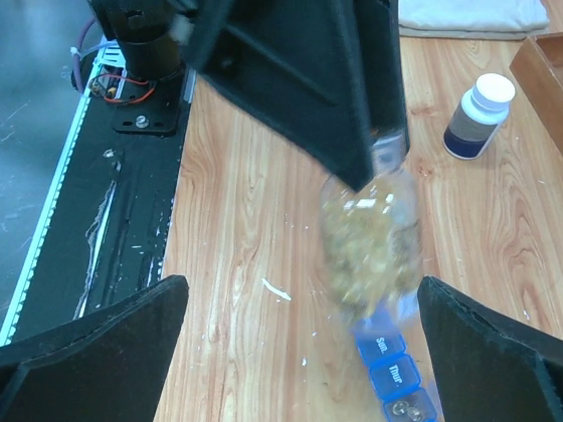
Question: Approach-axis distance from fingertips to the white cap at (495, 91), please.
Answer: 27.4 cm

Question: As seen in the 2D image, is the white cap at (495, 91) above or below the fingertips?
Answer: Above

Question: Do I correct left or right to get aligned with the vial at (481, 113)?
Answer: Right

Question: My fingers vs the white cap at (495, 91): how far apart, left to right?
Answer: 18.0 cm right

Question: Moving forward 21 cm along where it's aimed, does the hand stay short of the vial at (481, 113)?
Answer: Yes

